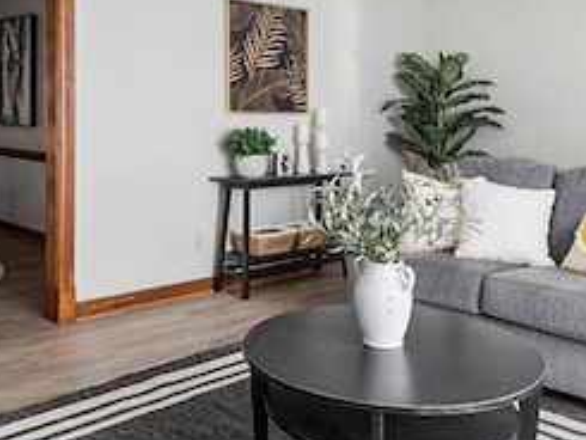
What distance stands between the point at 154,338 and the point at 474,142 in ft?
11.5

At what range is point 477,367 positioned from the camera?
7.19 ft

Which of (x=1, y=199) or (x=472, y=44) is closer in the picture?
(x=472, y=44)

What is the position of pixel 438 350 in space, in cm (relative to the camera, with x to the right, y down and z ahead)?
(46, 40, 233)

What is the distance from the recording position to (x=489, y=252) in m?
3.57

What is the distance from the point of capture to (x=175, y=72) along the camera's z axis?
4532mm

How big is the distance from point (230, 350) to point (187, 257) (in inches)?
48.6

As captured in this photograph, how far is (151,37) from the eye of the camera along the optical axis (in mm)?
4367

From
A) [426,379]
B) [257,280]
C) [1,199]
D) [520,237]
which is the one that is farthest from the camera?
[1,199]

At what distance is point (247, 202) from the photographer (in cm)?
467

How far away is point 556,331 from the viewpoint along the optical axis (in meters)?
3.04

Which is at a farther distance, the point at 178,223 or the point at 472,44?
the point at 472,44

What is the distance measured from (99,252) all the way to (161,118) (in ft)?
2.99

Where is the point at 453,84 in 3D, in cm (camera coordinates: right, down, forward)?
(133, -113, 587)

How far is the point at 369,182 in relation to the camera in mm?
6199

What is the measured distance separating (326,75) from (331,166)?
73 centimetres

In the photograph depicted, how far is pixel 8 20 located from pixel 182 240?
332cm

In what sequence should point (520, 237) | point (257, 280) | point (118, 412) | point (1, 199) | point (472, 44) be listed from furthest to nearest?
point (1, 199) → point (472, 44) → point (257, 280) → point (520, 237) → point (118, 412)

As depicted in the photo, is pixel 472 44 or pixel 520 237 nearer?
pixel 520 237

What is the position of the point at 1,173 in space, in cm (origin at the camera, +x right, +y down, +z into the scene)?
(-288, -48, 706)

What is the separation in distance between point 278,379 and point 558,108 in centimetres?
431

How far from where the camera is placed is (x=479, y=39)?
19.6 feet

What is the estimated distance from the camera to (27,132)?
21.6 ft
